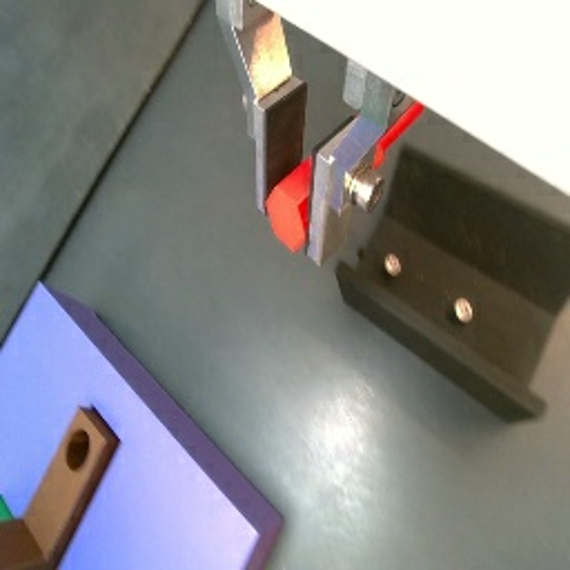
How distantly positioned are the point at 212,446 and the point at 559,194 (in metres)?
0.274

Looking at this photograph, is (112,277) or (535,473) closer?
(535,473)

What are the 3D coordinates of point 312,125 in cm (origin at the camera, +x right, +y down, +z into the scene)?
(3.0, -10.7, 30.7)

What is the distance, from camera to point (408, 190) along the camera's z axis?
24.3cm

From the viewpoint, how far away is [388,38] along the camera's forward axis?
0.230 ft

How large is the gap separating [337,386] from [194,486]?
106 mm

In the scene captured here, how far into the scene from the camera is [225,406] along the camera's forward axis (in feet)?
0.872

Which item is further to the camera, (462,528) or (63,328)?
(63,328)

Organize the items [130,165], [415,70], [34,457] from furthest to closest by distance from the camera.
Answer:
[130,165], [34,457], [415,70]

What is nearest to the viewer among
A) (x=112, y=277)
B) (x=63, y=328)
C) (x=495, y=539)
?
(x=495, y=539)

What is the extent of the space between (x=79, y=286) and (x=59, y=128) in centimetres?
11.9

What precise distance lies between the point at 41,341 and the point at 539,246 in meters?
0.345

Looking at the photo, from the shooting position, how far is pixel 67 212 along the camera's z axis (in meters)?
0.352

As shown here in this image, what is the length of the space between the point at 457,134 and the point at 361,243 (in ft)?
0.320

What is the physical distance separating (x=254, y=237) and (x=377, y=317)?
117mm

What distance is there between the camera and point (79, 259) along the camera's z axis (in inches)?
13.73

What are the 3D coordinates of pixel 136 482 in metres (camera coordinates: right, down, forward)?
(-0.087, 0.090, 0.213)

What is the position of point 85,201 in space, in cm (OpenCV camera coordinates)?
(-20.4, -6.8, 36.7)

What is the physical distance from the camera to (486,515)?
0.667 feet

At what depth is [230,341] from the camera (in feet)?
0.913

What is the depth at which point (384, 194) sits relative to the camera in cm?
27.2

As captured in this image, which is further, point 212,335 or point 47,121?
point 47,121

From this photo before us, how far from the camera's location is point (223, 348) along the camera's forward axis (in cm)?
27.8
